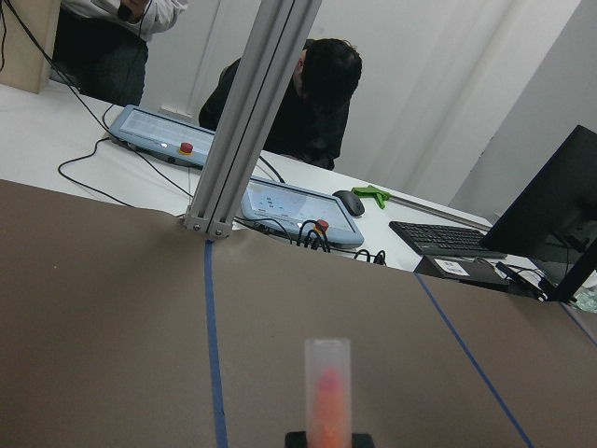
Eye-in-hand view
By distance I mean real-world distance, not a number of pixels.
[request] Can you measure point (x=503, y=147) to point (x=113, y=59)?
[reply] 190.6 cm
[request] For this image, is point (x=321, y=419) less than 8 cm away from the camera?
[reply] no
[request] What distance separates point (x=37, y=85) from the camera?
[reply] 104.5 cm
[request] I'm trying to tell which is farther from the camera, point (x=494, y=120) or point (x=234, y=427).
[reply] point (x=494, y=120)
[request] Report the depth value at point (x=503, y=147).
[reply] 227.4 cm
[request] If you measured from the camera, how much farther would point (x=113, y=59) be than point (x=53, y=221)?
[reply] 74.3 cm
